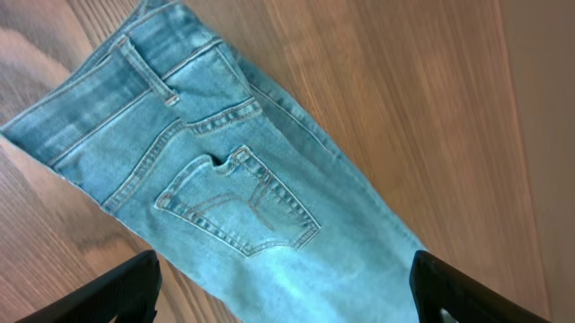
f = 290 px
**Question:** By how much should the gripper move forward to bring its tips level with the waistband? Tell me briefly.
**Answer:** That'd be 19.4 cm.

**Question:** in the cam frame, jaws up or down toward the waistband
Tell me briefly.
**Answer:** Up, in the camera frame.

**Question:** The stitched back pocket — how far ahead of the fingertips along the approach axis? Tell me briefly.
**Answer:** About 18.1 cm, forward only.

**Question:** In order to align with the waistband, should the arm translate left or right? Tell me briefly.
**Answer:** From what I can see, left.

**Question:** For alignment with the stitched back pocket, what lateral step should the arm take? Tell me briefly.
**Answer:** 5.9 cm left, more or less.

